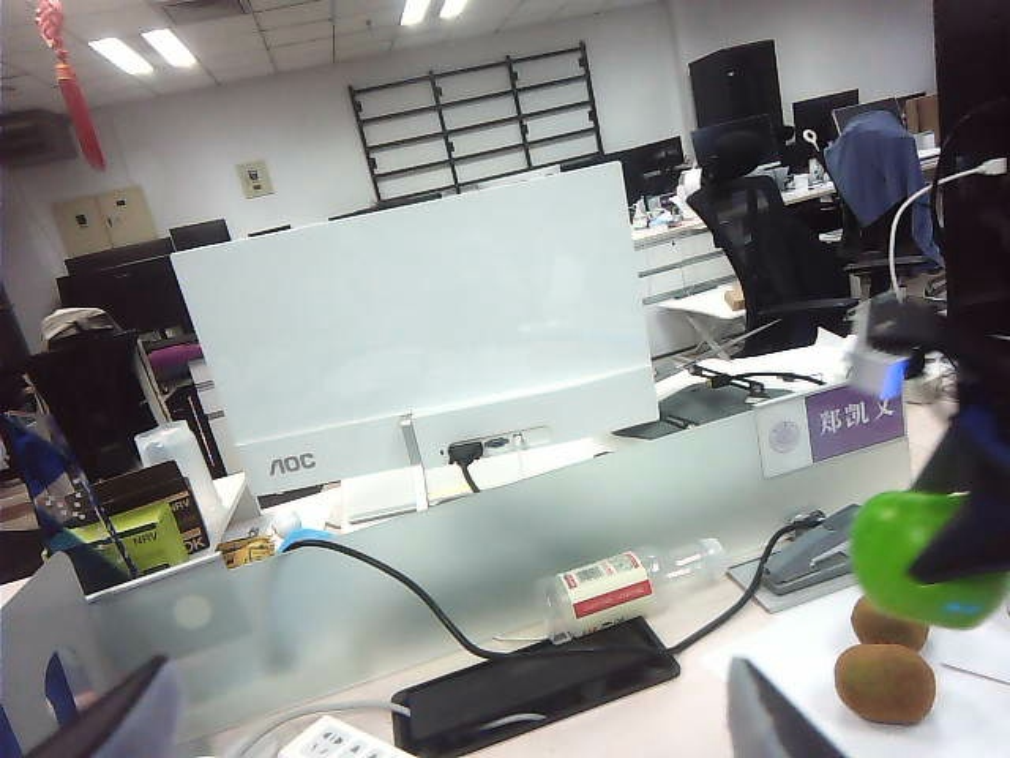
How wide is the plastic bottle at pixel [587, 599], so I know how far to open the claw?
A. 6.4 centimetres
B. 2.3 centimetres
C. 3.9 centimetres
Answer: A
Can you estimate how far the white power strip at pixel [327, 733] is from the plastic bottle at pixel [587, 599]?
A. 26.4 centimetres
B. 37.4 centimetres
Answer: A
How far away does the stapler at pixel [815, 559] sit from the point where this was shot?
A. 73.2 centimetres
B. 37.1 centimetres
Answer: A
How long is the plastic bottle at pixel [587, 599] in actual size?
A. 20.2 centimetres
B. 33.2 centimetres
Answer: A
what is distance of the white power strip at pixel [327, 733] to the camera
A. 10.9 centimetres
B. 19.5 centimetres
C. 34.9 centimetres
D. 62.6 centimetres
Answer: D
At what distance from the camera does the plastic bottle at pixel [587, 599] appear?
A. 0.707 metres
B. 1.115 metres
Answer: A
